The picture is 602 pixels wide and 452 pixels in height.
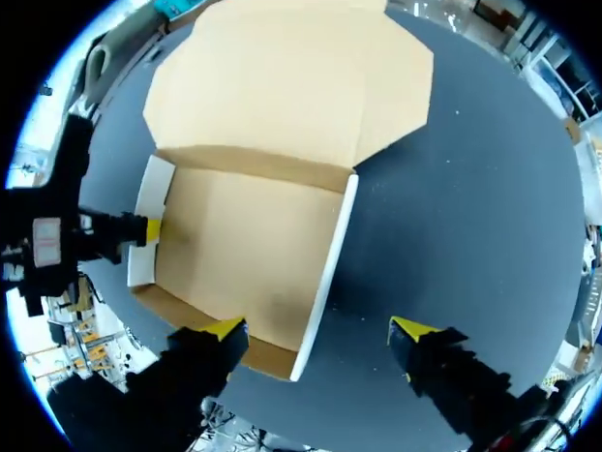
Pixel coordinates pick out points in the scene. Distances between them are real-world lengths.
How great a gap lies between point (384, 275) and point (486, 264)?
4.17 inches

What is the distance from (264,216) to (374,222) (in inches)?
3.42

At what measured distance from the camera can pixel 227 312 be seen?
0.532 ft

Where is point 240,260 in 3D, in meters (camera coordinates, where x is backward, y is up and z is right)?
(-0.164, -0.029, -0.051)

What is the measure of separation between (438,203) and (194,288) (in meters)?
0.234

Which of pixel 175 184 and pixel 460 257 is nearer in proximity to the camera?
pixel 460 257

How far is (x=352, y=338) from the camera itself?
0.465ft

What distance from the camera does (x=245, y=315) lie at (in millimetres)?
159

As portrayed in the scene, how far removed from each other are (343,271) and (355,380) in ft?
0.339

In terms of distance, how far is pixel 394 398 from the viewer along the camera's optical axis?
125mm

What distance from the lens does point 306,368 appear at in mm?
146

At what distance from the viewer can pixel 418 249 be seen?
0.140 m

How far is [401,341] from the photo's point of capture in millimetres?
79

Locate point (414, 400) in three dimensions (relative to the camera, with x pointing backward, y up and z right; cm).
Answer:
(-12.0, -17.1, 11.0)

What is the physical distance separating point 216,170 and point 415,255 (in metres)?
0.190

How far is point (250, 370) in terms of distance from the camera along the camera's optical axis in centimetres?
15.4

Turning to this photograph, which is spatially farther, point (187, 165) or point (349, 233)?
point (187, 165)

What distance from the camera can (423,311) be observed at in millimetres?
133

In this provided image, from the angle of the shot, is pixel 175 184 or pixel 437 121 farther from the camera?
pixel 175 184

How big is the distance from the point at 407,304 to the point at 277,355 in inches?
4.48

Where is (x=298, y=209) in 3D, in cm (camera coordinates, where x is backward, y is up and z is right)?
(-16.0, 1.3, -0.2)
